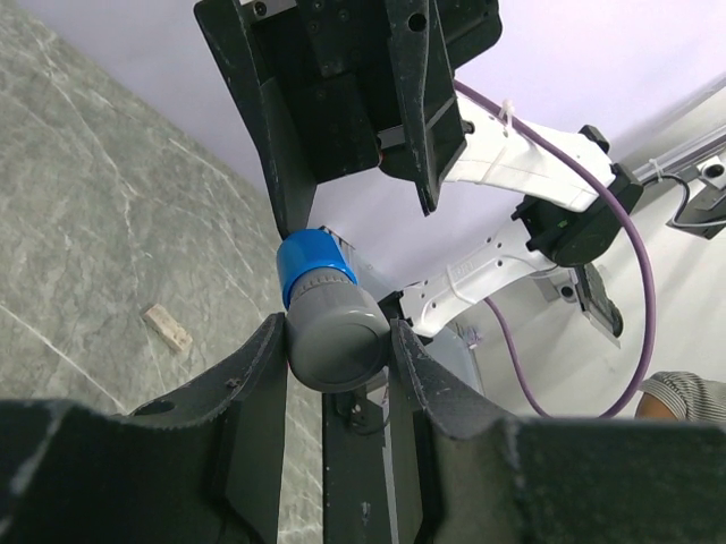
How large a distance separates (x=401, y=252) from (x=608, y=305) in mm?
490

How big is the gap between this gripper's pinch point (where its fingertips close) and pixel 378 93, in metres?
0.14

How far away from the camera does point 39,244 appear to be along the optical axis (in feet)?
1.34

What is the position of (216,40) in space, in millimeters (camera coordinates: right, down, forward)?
(-65, -105, 196)

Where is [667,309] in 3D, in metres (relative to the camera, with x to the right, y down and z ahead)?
(0.857, 0.098, 1.230)

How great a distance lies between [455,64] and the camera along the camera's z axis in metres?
0.30

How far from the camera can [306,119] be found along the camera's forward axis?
23.0 cm

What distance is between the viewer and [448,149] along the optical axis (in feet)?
0.70

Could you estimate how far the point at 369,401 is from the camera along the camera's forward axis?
0.69m

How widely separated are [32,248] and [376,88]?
14.21 inches

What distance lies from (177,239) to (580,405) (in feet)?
4.96

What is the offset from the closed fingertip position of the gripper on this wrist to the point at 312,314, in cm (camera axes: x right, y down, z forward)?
(-0.8, -0.6, -2.3)

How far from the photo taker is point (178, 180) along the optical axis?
606mm

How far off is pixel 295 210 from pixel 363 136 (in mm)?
66

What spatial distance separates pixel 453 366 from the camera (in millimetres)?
1023

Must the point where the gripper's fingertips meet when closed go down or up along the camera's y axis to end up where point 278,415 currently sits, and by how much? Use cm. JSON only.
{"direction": "down", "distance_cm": 1.9}

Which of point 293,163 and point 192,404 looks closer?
point 192,404

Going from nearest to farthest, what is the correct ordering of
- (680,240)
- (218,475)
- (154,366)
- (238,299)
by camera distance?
(218,475)
(154,366)
(238,299)
(680,240)

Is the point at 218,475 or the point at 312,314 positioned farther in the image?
the point at 312,314

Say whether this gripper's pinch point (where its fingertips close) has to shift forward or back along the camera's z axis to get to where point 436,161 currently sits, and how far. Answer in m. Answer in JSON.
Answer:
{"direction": "forward", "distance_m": 0.055}

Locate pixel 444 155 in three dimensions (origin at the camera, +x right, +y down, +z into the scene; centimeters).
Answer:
(3.9, -5.6, 21.0)

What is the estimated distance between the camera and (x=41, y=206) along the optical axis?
429 millimetres

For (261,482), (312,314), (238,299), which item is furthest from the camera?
(238,299)

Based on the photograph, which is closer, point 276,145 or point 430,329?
point 276,145

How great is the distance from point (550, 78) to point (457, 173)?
0.46 m

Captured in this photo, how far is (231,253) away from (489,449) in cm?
60.8

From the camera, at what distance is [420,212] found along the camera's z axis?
2.877 ft
